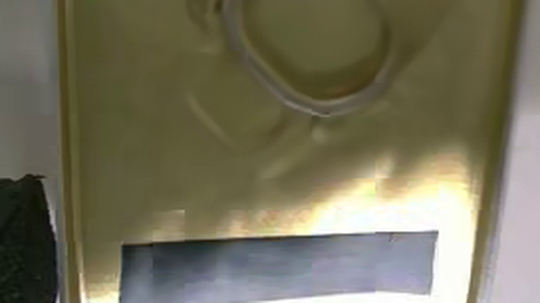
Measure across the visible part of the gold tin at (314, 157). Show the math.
Actual span ≈ 8.2 cm
Opposite edges: (63, 165), (505, 151)
Span in the image = √((505 - 63)² + (165 - 151)²) = 442 px
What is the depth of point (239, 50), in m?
0.121
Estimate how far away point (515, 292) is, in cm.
17.6
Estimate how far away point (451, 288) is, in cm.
15.8
